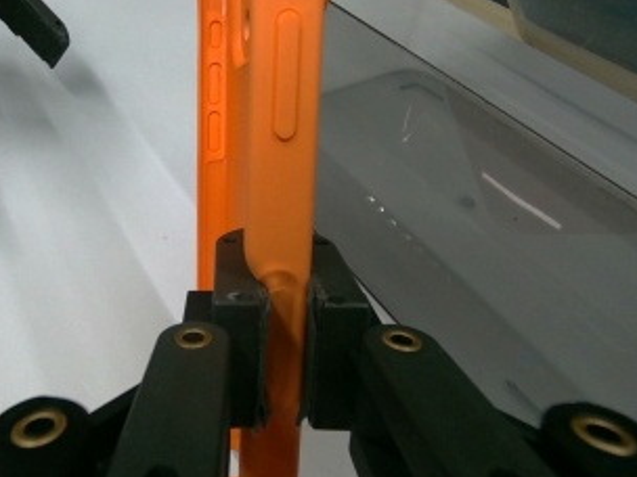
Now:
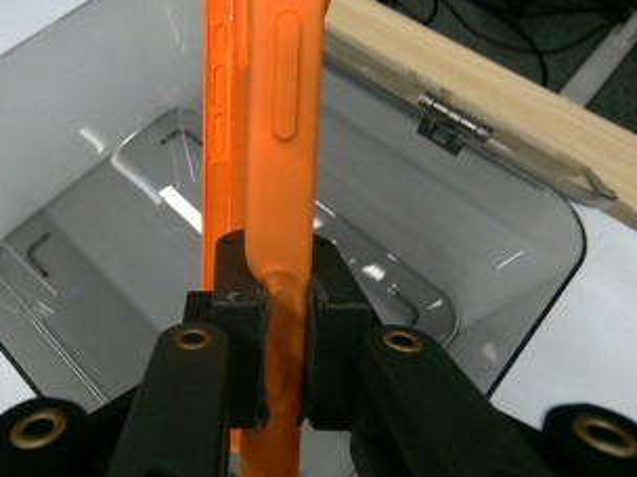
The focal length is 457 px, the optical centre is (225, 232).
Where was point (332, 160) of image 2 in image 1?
[580, 138]
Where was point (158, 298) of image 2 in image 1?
[406, 202]
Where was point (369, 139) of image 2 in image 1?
[618, 131]
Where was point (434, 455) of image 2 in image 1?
on the gripper
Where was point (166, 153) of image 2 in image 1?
[404, 96]
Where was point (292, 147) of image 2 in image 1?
moved
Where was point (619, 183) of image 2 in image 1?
out of view
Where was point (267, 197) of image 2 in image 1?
moved
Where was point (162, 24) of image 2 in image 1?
out of view
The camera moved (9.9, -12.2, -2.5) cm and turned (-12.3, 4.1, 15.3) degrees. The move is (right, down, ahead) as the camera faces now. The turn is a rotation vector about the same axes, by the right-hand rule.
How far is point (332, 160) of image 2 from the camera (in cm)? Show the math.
Same point in image 1: (580, 138)
Lens distortion: small
With the camera's turn undone = (580, 138) rotated by (12.3, -4.1, -15.3) degrees = (508, -55)
Shift in y = -55 - 160 = -215 px
Pixels from centre = -55 - 232 = -287 px
Depth = (focal length * move down - pixels from centre * move ahead) / shift = (457 * (-12.2) - (-287) * (-2.5)) / (-215) = (-5575.4 - 717.5) / (-215) = -6292.9 / (-215) = 29.3 cm
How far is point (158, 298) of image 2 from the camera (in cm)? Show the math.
Same point in image 1: (406, 202)
Lens distortion: small
With the camera's turn undone = (406, 202) rotated by (12.3, -4.1, -15.3) degrees = (349, 59)
Shift in y = 59 - 298 = -239 px
Pixels from centre = 59 - 232 = -173 px
Depth = (focal length * move down - pixels from centre * move ahead) / shift = (457 * (-12.2) - (-173) * (-2.5)) / (-239) = (-5575.4 - 432.5) / (-239) = -6007.9 / (-239) = 25.1 cm
